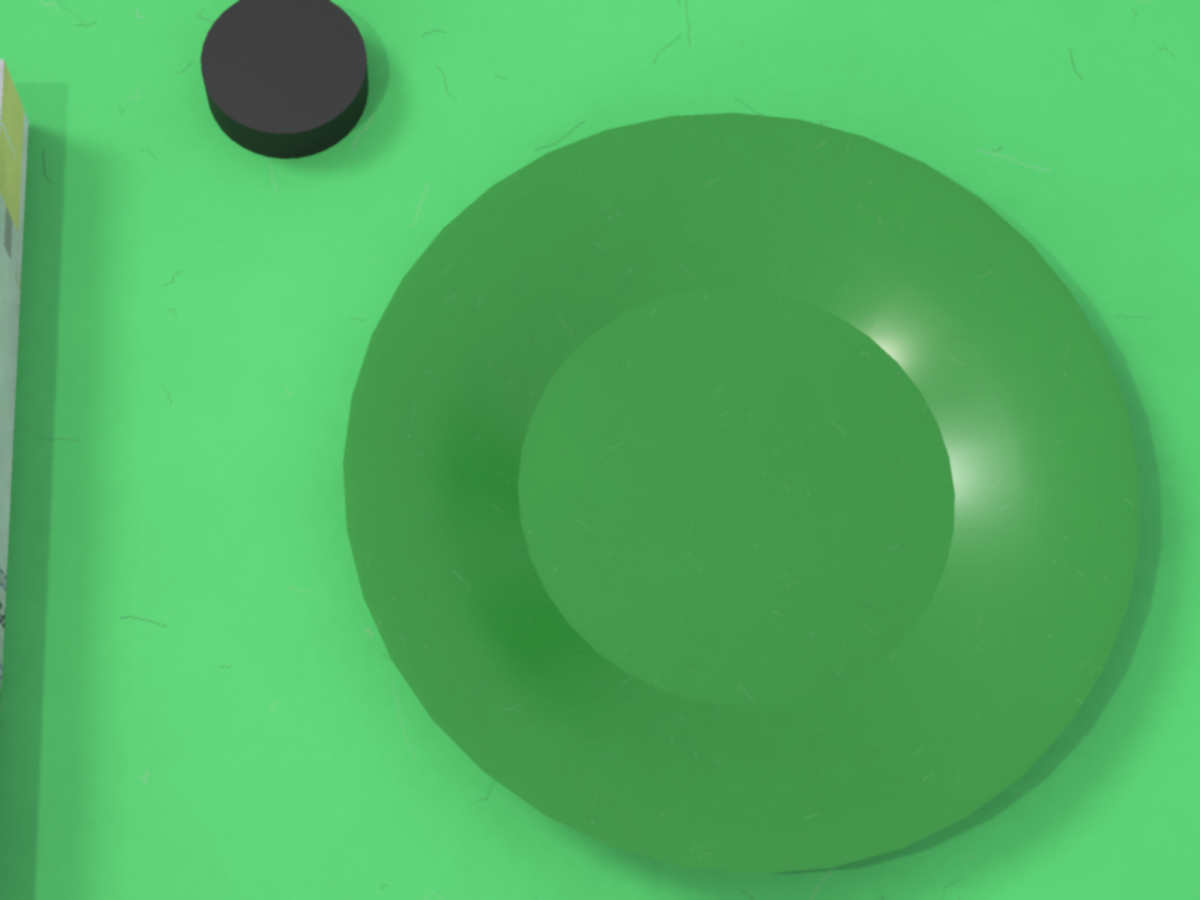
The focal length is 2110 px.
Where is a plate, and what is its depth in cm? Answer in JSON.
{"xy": [742, 493], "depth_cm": 45.6}
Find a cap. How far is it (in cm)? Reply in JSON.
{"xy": [285, 75], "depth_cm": 47.4}
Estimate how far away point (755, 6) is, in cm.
50.2
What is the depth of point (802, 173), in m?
0.47
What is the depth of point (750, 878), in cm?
43.3
